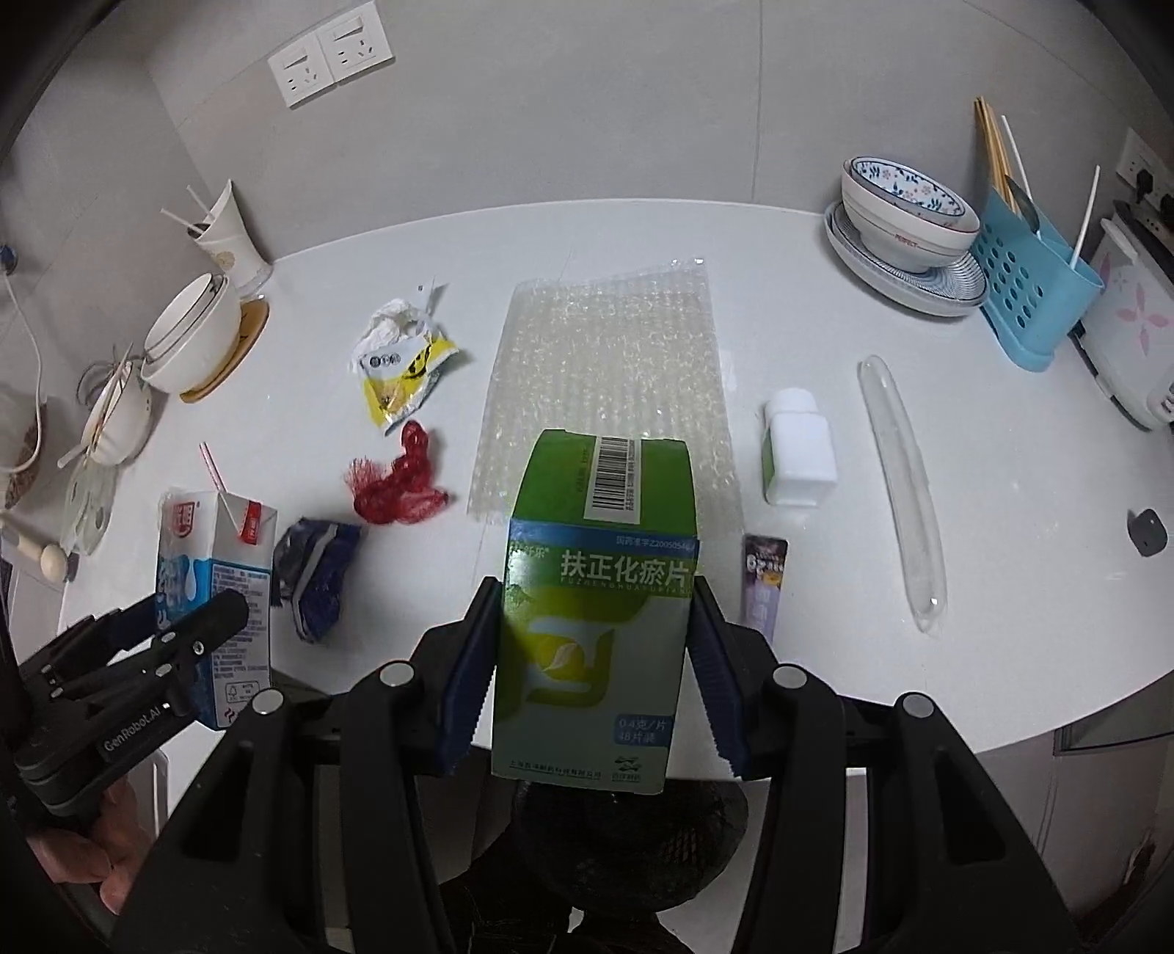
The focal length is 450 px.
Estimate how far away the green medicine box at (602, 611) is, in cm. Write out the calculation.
Physical size ≈ 4.5 cm
Endpoints: (504, 601), (687, 620)
Size in the image = √((687 − 504)² + (620 − 601)²) = 184 px
Distance from the camera = focal length × physical size ÷ size in the image = 450 × 4.5 ÷ 184 = 11.0 cm
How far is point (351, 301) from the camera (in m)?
0.44
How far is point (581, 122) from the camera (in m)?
0.37
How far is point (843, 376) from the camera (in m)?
0.31
